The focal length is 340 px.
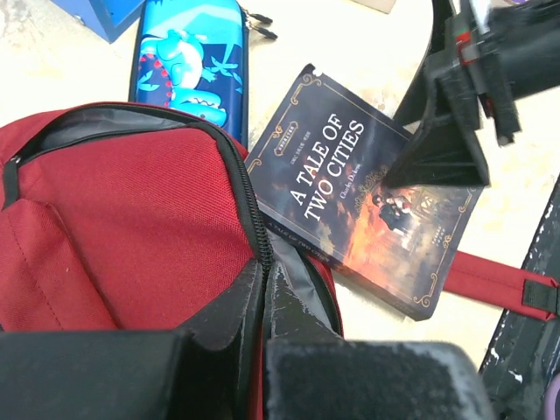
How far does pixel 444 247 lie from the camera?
311mm

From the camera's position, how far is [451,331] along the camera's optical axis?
33.1 cm

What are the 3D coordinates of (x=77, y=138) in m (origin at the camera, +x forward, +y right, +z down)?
(0.251, -0.155, -0.055)

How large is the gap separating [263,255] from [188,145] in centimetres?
7.5

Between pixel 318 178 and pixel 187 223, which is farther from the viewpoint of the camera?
pixel 318 178

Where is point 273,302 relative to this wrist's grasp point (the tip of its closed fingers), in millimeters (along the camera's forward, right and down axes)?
(-52, 5, 1)

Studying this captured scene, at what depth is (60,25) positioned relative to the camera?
0.339 metres

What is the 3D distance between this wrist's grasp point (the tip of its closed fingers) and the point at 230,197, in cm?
3.5

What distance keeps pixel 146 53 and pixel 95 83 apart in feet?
0.234

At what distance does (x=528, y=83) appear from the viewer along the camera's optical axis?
21.9 cm

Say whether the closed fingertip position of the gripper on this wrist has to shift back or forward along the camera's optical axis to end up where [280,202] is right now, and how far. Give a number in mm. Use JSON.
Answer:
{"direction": "forward", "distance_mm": 126}

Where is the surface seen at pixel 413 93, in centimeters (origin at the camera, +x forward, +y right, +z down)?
(32.1, 12.1, -11.3)

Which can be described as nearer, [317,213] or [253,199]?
[253,199]

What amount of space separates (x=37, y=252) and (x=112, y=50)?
0.225 meters

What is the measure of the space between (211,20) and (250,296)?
0.999 ft

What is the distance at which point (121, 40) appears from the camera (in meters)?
0.345

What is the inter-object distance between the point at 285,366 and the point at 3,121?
39.7 cm

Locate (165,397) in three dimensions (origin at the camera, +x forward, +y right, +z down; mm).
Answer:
(34, -12, 18)

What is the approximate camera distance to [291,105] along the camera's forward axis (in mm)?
299

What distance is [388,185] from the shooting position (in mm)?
302

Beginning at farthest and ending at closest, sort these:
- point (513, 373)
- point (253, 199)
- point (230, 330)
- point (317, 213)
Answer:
1. point (513, 373)
2. point (317, 213)
3. point (253, 199)
4. point (230, 330)

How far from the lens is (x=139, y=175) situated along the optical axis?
0.590ft

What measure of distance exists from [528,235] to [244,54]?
1.153ft

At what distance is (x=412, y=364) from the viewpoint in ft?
0.106

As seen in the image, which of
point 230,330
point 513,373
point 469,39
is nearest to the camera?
point 230,330

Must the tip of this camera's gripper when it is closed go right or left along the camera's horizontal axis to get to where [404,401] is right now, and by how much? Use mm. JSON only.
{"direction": "right", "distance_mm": 19}
